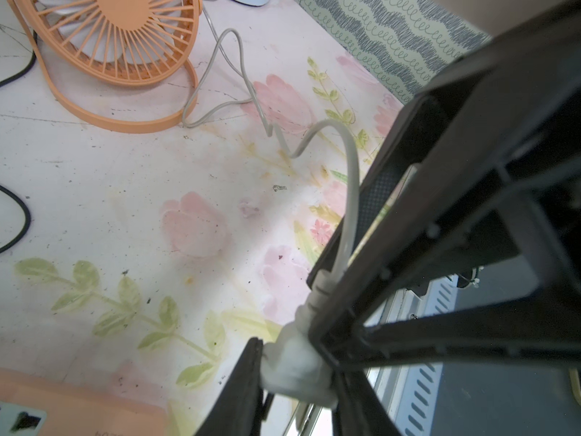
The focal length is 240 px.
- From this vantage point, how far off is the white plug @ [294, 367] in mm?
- 75 mm.
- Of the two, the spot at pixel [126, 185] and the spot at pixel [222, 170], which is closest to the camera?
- The spot at pixel [126, 185].
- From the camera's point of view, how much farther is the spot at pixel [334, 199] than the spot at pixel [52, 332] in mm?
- 144 mm.
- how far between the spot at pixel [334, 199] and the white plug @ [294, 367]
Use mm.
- 255 mm.
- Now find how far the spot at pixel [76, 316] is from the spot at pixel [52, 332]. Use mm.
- 15 mm.
